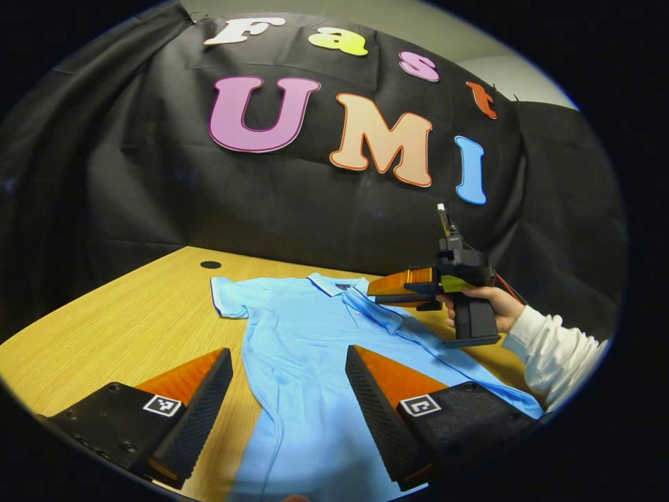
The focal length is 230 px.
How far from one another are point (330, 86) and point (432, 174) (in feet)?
1.447

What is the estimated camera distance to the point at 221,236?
23.16 inches

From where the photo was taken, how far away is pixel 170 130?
450 millimetres

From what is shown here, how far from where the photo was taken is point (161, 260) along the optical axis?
436 mm

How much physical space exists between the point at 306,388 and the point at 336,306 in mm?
225

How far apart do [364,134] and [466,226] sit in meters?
0.473

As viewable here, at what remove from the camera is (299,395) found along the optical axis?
18.4 centimetres

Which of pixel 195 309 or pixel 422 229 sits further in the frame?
pixel 422 229

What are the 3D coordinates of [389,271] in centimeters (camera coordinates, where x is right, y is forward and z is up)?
(17.6, 70.0, -7.2)

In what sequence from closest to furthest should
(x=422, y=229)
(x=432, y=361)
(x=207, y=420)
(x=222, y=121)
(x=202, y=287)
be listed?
1. (x=207, y=420)
2. (x=432, y=361)
3. (x=202, y=287)
4. (x=222, y=121)
5. (x=422, y=229)

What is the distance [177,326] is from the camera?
0.789 ft

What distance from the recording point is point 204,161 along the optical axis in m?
0.517

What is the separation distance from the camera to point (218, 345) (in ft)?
0.769

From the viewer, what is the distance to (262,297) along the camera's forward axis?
39.3 cm

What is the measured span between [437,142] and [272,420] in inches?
33.59

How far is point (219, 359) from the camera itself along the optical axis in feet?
0.366

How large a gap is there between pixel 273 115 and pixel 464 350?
76.1 centimetres

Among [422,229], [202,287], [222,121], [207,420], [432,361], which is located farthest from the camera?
[422,229]

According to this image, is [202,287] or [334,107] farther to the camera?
[334,107]

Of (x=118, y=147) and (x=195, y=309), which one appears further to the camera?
(x=118, y=147)

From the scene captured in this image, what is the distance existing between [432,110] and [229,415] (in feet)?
3.201

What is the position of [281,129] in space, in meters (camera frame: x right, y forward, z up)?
(-0.130, 0.532, 0.383)

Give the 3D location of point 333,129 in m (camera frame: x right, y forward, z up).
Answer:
(0.014, 0.562, 0.393)
